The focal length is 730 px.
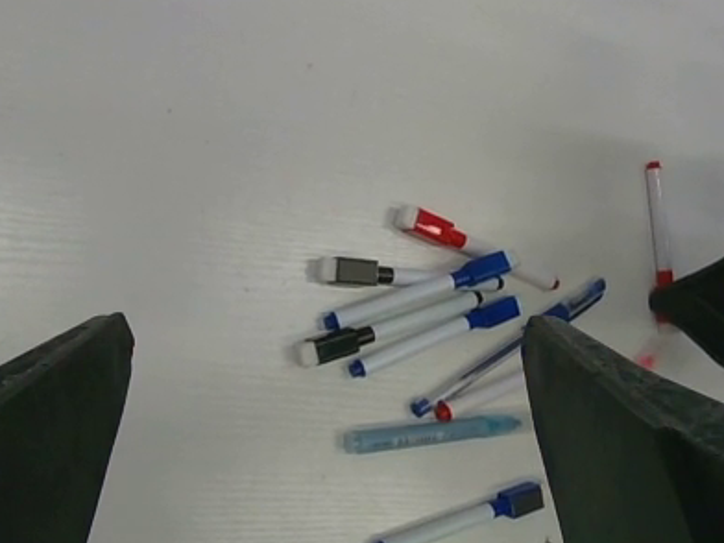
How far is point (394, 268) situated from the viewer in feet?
1.224

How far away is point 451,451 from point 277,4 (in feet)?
0.820

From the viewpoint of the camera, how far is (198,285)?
1.098 feet

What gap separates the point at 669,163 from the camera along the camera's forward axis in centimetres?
47.8

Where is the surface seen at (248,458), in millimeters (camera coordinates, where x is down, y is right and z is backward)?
(88, -53, -342)

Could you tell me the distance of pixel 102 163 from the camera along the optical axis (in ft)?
1.043

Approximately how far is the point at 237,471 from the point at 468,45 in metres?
0.262

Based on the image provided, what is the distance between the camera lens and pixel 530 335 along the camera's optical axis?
0.147m

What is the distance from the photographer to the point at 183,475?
32.8 cm

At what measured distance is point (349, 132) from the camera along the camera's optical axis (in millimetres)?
374

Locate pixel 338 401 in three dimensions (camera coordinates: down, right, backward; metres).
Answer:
(0.065, -0.012, -0.363)

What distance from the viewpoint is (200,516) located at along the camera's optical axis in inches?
13.02

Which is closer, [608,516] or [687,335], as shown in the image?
[608,516]

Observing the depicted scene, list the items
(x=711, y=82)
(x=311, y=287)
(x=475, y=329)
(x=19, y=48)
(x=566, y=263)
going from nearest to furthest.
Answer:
(x=19, y=48) < (x=311, y=287) < (x=475, y=329) < (x=566, y=263) < (x=711, y=82)

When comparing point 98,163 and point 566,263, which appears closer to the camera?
point 98,163

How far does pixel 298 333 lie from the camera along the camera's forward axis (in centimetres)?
35.6

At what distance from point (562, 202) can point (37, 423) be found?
1.228 feet

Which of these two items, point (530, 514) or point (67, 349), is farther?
point (530, 514)

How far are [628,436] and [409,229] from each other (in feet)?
0.945

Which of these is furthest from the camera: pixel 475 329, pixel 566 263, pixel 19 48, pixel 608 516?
pixel 566 263

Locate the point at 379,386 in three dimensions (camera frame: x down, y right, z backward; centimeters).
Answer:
(5.9, 0.9, -37.4)

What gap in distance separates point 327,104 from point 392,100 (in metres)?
0.038

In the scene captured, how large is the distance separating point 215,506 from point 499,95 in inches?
10.64
